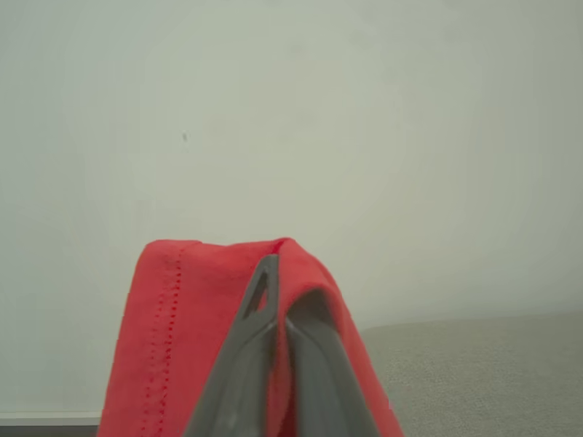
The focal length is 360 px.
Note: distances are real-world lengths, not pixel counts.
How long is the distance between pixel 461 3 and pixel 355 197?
27.9 cm

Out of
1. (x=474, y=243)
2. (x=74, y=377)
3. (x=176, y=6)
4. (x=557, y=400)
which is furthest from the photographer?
(x=74, y=377)

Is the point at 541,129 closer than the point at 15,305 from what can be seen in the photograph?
Yes

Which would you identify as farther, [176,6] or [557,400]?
[176,6]

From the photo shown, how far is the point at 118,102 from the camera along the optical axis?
51.4 cm

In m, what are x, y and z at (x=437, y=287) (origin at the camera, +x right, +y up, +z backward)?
(0.241, -0.114, -0.571)

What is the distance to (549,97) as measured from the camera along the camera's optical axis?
0.490 metres

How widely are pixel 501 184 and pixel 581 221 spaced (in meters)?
0.150

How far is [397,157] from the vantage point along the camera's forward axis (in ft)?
1.713

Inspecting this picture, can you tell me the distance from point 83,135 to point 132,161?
77 millimetres

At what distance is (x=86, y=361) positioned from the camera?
24.50 inches

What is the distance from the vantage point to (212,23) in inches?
19.16

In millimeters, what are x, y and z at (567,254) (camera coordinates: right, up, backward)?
(445, -57, -549)

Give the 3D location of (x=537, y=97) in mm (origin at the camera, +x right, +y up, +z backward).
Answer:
(339, 168, -491)

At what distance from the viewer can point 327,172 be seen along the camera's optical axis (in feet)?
1.743

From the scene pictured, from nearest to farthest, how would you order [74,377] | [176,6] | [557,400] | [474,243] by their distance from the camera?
[557,400] < [176,6] < [474,243] < [74,377]

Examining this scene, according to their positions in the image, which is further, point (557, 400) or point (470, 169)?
point (470, 169)

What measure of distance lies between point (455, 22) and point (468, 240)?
12.00 inches

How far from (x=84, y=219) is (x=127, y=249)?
7.9 centimetres

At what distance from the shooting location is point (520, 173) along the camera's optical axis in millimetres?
521

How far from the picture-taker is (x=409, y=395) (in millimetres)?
330

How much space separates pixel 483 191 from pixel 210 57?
43.4 cm

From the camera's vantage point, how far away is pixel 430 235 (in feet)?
1.804
